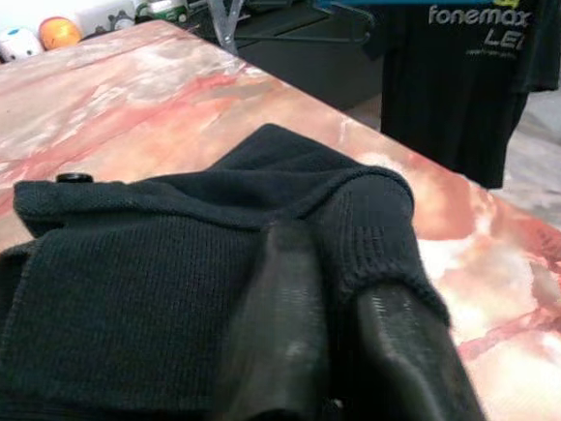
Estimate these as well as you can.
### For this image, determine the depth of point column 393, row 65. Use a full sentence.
Point column 393, row 65 appears at a camera distance of 99.8 cm.

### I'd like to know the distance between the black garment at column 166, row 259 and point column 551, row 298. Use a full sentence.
Point column 551, row 298 lies at a distance from the black garment at column 166, row 259 of about 16.9 cm.

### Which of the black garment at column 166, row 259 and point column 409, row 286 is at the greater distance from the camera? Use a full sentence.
Of the black garment at column 166, row 259 and point column 409, row 286, the more remote from the camera is the black garment at column 166, row 259.

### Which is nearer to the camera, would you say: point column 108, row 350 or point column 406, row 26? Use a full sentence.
Comparing how far point column 108, row 350 and point column 406, row 26 are from the camera, the nearer is point column 108, row 350.

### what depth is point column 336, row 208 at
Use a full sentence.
The distance between the lens and point column 336, row 208 is 9.4 cm.

